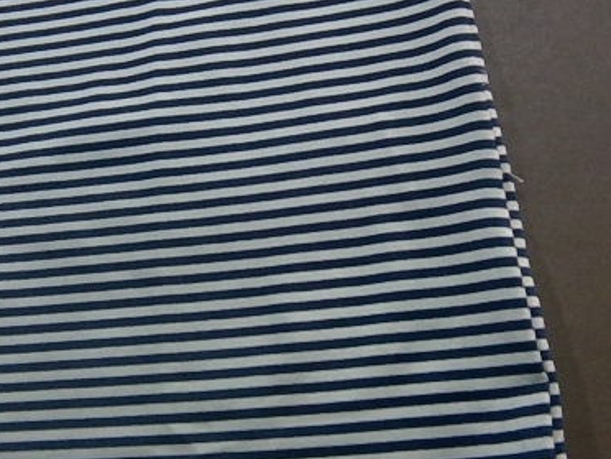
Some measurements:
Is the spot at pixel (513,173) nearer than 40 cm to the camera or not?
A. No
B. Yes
B
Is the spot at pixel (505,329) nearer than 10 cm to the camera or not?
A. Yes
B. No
B
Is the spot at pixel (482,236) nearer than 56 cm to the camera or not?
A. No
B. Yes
B
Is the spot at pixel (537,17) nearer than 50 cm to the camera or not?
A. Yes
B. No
A
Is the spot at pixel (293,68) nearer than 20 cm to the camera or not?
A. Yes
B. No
B
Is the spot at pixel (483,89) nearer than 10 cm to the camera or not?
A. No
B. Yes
A
